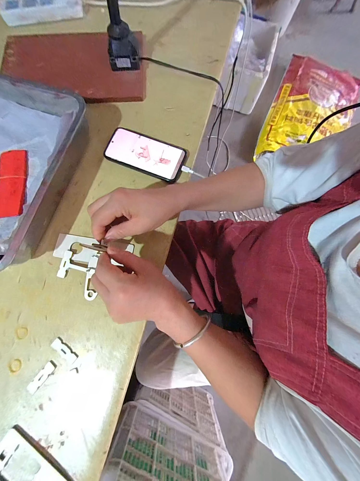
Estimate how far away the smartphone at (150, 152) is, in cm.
35.3
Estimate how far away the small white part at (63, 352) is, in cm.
28.7
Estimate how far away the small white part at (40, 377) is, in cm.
27.6
